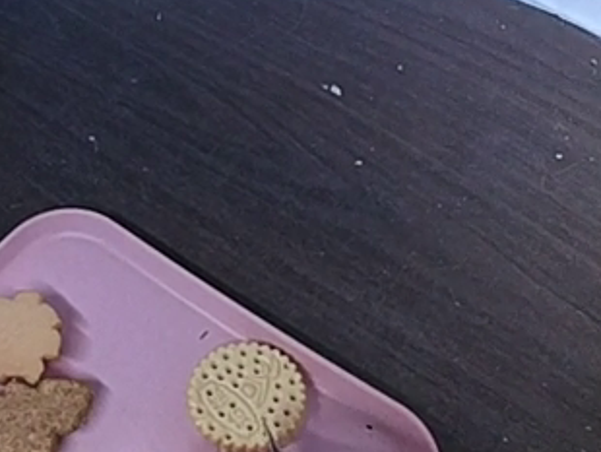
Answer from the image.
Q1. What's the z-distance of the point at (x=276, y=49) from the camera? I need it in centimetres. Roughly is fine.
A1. 40 centimetres

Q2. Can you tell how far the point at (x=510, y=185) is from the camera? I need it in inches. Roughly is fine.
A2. 14 inches

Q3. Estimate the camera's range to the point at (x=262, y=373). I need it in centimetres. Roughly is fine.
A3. 26 centimetres

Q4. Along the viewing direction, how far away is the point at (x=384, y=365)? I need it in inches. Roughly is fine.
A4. 11 inches

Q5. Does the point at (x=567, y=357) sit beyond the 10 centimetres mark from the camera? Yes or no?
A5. yes

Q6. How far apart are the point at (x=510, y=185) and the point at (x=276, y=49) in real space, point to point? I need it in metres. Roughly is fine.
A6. 0.16 metres

